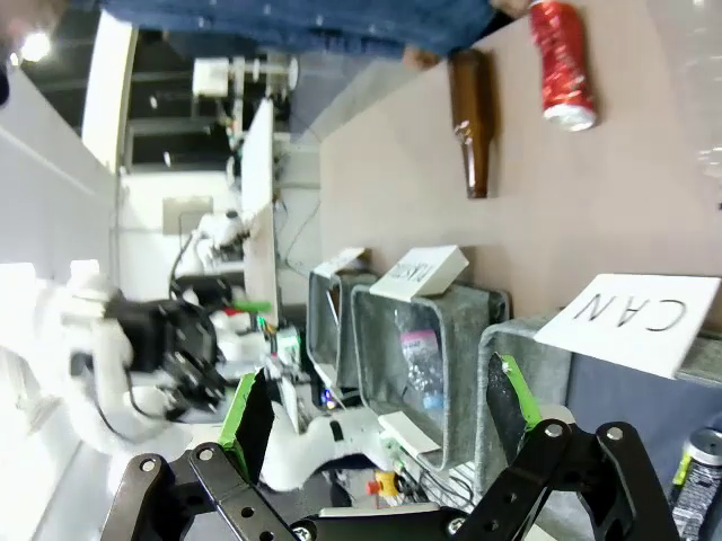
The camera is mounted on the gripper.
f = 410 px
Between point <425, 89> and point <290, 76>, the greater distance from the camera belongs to point <290, 76>.
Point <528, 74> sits forty-one centimetres from the camera.
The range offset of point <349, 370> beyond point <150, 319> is thirty-eight centimetres.
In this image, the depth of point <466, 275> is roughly fifty-five centimetres.
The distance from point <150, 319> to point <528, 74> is forty-nine centimetres.
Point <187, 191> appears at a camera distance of five hundred forty centimetres.
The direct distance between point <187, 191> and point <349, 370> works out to five hundred forty-eight centimetres.
